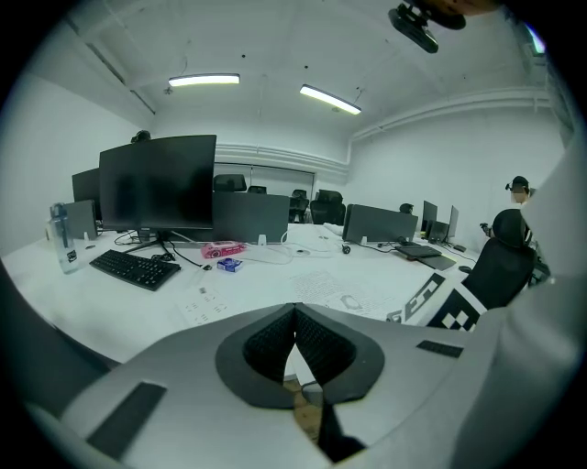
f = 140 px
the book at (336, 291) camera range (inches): 14.5
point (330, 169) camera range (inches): 141.7
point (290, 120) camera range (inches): 111.4
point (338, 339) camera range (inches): 2.3
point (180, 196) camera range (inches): 16.6
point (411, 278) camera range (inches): 18.2
